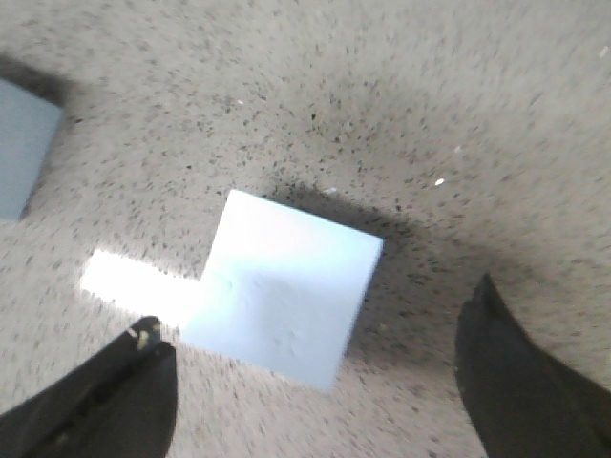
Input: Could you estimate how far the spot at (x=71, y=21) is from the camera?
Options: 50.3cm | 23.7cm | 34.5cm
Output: 23.7cm
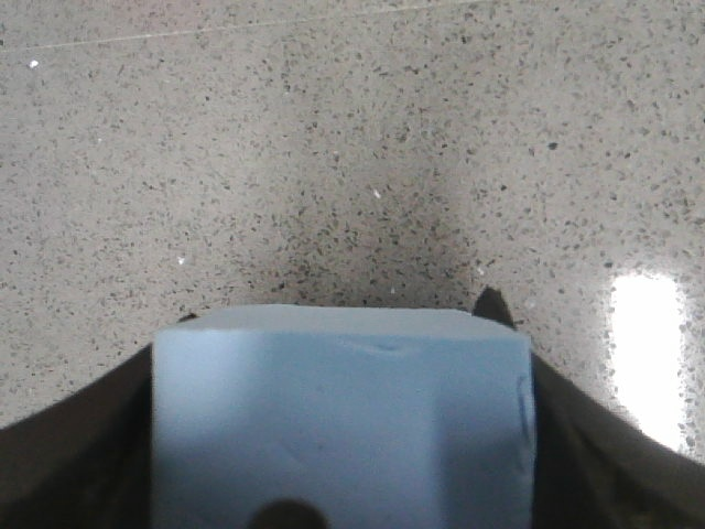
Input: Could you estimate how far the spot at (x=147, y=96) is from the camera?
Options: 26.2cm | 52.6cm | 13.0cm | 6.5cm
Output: 26.2cm
